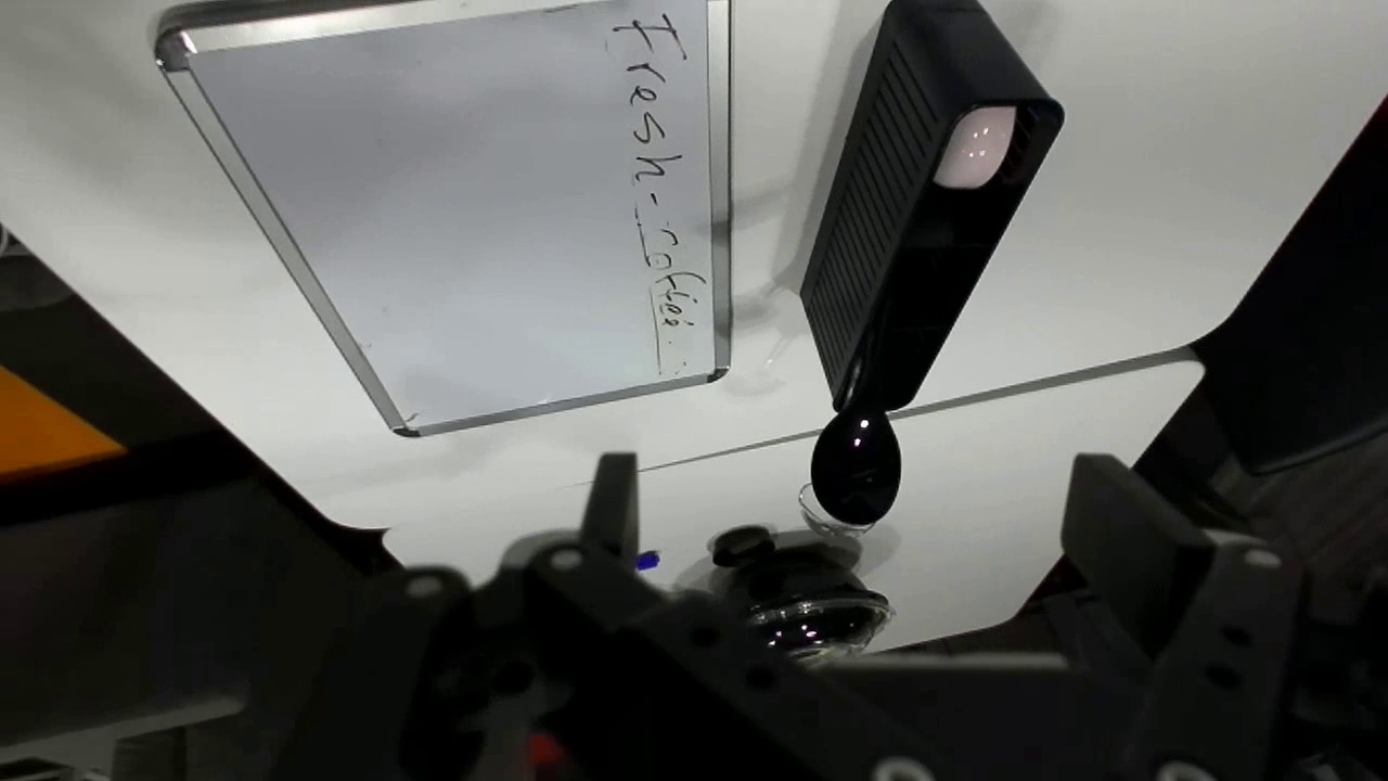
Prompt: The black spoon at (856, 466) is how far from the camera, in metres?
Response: I'd estimate 0.463 m.

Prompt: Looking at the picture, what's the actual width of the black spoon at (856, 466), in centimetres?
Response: About 5.4 cm across.

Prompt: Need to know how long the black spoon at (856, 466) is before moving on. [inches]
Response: Best guess, 3.0 in.

